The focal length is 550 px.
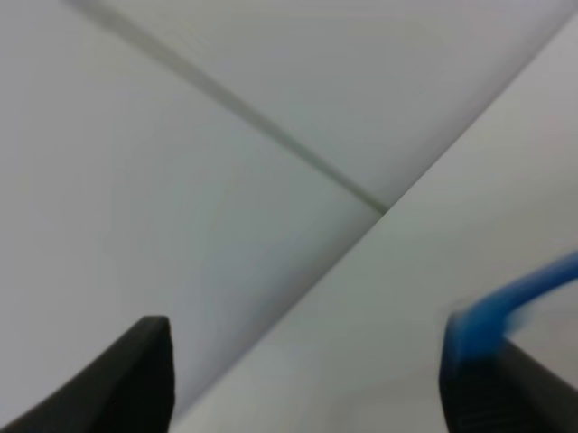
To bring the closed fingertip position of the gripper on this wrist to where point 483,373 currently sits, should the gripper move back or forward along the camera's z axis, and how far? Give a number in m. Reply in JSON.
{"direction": "back", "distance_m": 0.024}

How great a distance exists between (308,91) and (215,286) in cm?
13.7

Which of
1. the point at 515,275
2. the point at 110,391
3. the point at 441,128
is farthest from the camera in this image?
the point at 441,128

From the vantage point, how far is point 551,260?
23.3 cm

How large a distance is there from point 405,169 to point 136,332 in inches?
9.83

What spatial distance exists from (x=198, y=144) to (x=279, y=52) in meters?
0.07

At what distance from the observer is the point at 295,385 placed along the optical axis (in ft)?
1.05

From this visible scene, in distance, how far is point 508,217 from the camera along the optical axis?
25.9 cm

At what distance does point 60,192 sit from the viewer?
0.30 metres

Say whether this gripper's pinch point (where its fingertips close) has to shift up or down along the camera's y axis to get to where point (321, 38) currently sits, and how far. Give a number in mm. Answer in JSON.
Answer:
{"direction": "up", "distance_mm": 121}

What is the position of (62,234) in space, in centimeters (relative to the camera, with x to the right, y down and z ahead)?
(-12.8, 0.8, 30.6)

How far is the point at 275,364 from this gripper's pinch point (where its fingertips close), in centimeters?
22.9

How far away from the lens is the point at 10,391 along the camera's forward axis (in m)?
0.34

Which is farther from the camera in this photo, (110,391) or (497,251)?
(497,251)

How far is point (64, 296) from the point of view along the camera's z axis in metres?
0.32

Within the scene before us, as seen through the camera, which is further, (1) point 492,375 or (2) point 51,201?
(2) point 51,201

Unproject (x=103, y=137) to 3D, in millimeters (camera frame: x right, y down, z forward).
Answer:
(-100, -43, 289)

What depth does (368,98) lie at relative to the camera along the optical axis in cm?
30.6

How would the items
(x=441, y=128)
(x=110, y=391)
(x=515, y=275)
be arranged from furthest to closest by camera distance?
(x=441, y=128)
(x=515, y=275)
(x=110, y=391)

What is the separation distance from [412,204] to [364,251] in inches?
1.58

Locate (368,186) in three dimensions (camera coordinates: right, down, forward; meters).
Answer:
(0.047, -0.021, 0.344)

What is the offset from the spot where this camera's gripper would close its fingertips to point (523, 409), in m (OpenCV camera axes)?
(0.032, -0.001, -0.039)

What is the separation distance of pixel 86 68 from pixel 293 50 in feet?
0.34

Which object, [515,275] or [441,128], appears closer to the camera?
[515,275]

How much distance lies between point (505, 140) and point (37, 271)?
26.5 centimetres

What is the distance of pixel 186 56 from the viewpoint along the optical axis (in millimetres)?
281

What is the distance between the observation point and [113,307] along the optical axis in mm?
333
